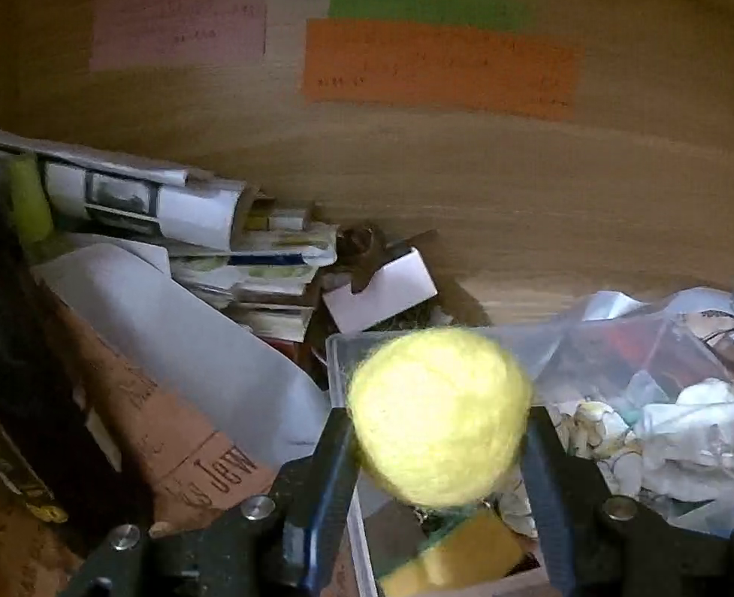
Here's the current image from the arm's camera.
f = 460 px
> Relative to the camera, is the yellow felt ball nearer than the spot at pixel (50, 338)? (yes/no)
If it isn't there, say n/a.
yes
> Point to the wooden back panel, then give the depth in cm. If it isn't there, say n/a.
(592, 194), 35.0 centimetres
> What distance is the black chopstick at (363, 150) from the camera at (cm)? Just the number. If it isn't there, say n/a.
n/a
